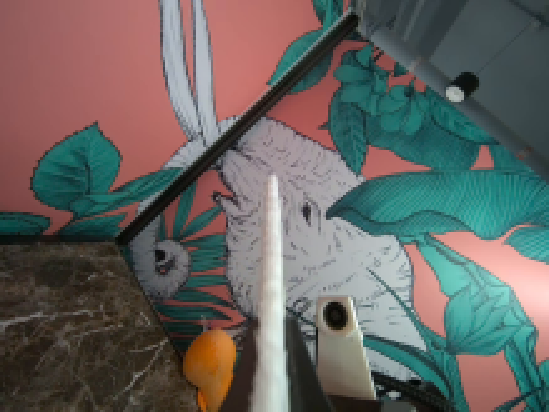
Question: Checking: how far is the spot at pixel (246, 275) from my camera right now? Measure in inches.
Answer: 26 inches

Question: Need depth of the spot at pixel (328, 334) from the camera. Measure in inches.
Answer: 9 inches

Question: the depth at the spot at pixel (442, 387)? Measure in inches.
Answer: 21 inches

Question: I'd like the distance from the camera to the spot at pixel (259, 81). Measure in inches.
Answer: 25 inches

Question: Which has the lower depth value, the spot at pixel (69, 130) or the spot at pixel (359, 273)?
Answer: The spot at pixel (69, 130)

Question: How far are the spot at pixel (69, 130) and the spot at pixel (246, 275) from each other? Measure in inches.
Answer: 19 inches

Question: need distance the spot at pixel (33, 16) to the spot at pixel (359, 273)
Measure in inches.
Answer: 28 inches

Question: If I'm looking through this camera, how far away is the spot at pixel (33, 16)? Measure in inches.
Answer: 11 inches

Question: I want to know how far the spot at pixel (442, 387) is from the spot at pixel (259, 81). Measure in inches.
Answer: 33 inches

